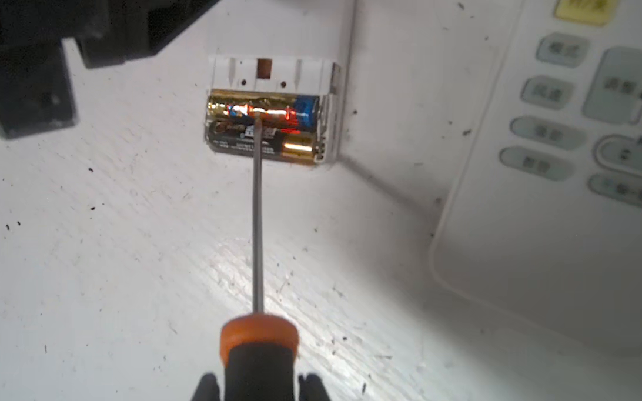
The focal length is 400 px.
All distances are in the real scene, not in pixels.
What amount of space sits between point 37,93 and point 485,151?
11.0cm

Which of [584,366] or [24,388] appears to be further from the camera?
[24,388]

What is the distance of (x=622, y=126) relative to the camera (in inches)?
4.31

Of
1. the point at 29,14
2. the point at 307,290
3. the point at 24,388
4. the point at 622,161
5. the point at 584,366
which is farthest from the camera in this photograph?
the point at 24,388

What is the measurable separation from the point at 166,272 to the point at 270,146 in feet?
0.25

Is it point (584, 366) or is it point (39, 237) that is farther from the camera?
point (39, 237)

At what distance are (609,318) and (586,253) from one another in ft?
0.05

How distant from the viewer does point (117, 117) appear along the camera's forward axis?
17.3 cm

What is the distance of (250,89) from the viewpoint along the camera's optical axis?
0.455 ft

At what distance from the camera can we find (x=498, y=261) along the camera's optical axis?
0.12 meters

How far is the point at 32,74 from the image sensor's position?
0.06 m

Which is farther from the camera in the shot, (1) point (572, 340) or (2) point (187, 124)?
(2) point (187, 124)

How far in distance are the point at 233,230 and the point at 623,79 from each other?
0.418ft

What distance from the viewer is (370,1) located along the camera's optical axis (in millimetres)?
137

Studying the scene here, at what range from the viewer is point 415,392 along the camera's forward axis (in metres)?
0.14

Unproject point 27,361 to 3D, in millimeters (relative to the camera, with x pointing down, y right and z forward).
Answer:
(83, -162, 203)

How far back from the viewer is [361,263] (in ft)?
0.48

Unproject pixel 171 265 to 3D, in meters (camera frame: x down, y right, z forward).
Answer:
(0.027, -0.067, 0.170)

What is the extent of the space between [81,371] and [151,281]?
66 millimetres

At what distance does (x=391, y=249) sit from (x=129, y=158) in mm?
121

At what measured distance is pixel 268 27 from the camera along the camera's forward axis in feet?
0.43

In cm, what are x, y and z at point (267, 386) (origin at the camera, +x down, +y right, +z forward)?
(3.5, -1.1, 8.2)

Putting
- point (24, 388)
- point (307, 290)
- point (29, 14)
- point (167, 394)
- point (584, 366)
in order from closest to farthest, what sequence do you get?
point (29, 14), point (584, 366), point (307, 290), point (167, 394), point (24, 388)
